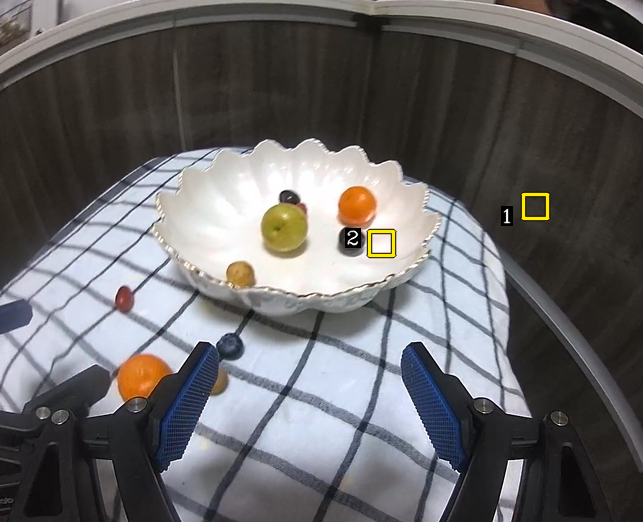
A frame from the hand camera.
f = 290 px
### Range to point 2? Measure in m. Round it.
Point 2 sits about 0.32 m away.

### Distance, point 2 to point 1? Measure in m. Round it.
Just about 0.26 m.

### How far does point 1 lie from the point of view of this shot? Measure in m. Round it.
I'd estimate 0.35 m.

